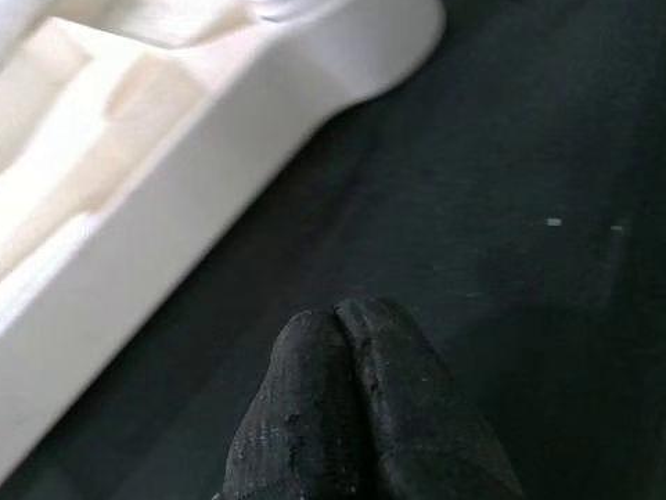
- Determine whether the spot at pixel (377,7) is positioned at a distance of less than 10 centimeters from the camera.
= No
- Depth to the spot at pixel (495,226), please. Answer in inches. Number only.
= 5.4
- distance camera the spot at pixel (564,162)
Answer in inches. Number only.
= 5.8
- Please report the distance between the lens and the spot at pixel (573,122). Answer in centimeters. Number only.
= 15.5
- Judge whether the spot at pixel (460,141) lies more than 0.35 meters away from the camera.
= No
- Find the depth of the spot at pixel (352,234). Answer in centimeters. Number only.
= 15.1
